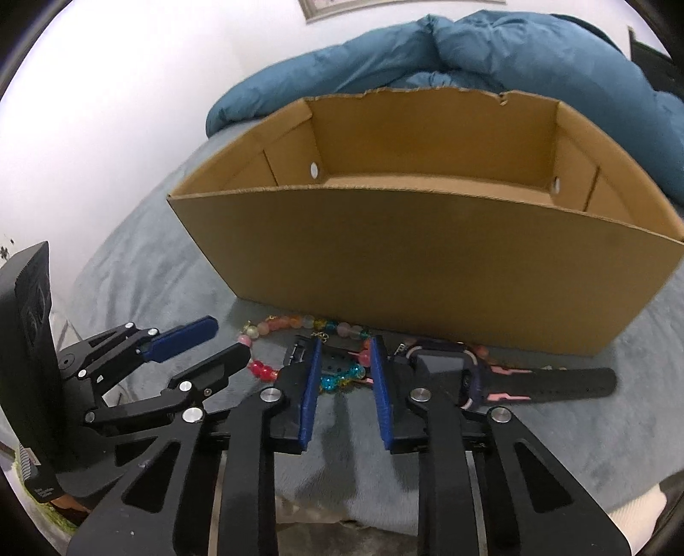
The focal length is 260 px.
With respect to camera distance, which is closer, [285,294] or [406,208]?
[406,208]

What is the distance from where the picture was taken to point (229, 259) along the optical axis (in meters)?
0.142

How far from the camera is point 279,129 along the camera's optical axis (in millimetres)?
191

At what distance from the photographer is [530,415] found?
9.5 centimetres

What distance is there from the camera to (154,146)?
0.926m

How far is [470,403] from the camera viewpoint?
0.105 meters

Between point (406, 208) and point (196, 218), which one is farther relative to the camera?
point (196, 218)

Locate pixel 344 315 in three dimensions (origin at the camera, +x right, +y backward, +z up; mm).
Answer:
(-2, -148, -18)

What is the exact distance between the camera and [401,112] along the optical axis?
208 millimetres

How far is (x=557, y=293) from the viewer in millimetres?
78

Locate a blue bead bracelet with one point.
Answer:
[340, 379]

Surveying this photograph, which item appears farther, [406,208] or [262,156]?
[262,156]

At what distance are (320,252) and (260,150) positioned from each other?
126 mm

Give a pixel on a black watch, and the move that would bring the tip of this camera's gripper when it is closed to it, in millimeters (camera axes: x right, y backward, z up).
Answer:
[453,368], offset (50, 14, -4)

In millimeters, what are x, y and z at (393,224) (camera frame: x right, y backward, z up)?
(15, -82, 19)

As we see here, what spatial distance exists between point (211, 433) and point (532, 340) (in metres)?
0.142

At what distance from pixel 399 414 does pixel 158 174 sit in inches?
57.59

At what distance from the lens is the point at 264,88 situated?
20.50 inches
